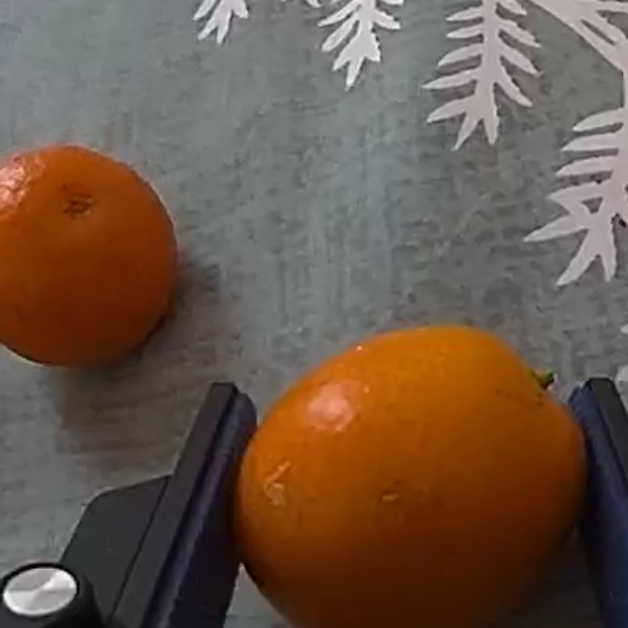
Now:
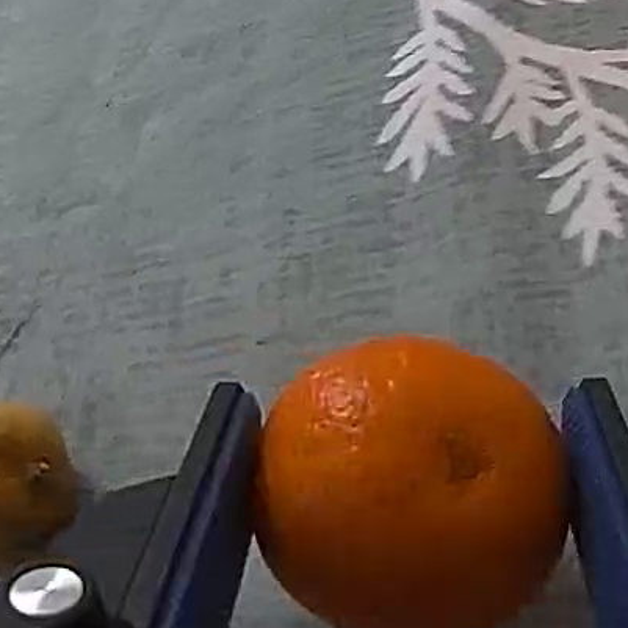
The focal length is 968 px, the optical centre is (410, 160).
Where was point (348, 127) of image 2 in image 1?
[173, 7]
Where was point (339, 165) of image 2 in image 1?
[162, 35]
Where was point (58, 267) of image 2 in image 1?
out of view
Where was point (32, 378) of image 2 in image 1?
out of view
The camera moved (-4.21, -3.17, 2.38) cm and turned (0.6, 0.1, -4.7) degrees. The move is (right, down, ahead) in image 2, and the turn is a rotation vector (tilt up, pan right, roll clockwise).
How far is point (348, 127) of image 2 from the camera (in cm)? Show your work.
Match in image 1: (173, 7)
Lens distortion: too large to triangulate
Depth ≈ 20.4 cm
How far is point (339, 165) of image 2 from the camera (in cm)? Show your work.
Match in image 1: (162, 35)
Lens distortion: too large to triangulate
Depth ≈ 19.8 cm
